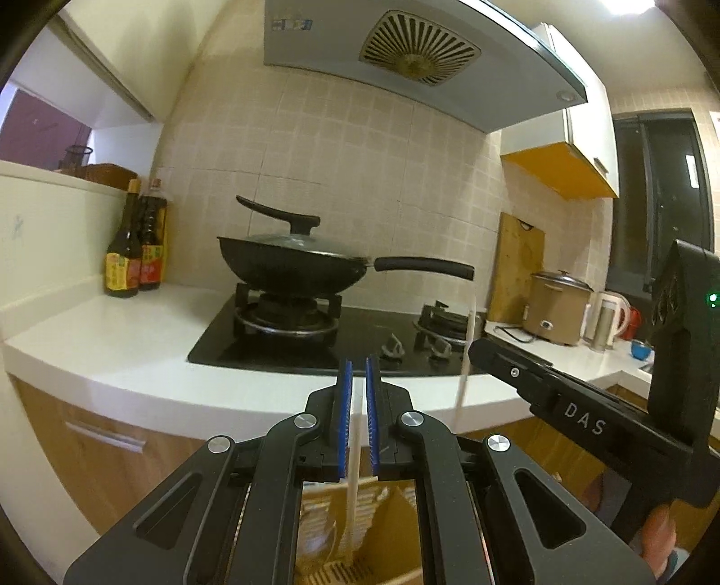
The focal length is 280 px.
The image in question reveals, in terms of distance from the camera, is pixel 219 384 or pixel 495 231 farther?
pixel 495 231

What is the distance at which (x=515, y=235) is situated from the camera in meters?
1.017

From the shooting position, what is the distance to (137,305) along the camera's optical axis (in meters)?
0.452

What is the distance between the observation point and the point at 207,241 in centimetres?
72.4

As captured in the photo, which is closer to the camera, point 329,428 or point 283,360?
point 329,428

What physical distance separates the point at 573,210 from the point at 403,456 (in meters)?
1.563

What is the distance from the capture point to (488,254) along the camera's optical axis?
40.05 inches

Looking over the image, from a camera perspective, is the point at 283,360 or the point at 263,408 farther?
the point at 283,360

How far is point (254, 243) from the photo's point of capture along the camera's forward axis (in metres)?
0.402

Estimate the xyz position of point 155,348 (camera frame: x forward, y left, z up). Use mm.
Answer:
(309, 289, -71)

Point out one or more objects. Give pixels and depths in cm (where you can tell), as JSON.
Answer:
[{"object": "tan slotted utensil holder", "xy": [360, 531]}, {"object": "lidded black wok", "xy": [293, 266], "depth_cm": 42.9}, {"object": "black gas hob", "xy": [288, 347], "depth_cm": 42.8}, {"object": "cutting board", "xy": [518, 266], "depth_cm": 103.8}, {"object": "white counter", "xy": [113, 342]}, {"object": "pale chopstick", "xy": [353, 473]}]

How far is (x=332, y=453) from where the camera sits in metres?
0.069

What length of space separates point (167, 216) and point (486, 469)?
36.04 inches

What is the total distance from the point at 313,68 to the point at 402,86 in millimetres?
307

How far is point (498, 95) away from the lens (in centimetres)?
63.0

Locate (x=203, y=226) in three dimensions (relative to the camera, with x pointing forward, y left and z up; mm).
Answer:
(710, 466, 216)

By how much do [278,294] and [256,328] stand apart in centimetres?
7.4

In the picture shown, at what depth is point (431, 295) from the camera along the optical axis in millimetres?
978
